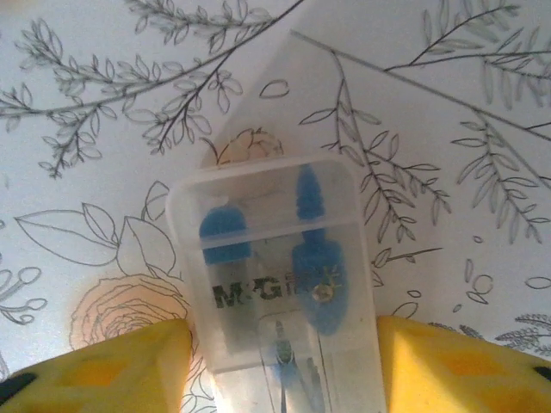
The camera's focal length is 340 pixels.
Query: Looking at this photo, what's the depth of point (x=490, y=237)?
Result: 9.1 cm
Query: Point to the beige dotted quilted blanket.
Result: not in the image
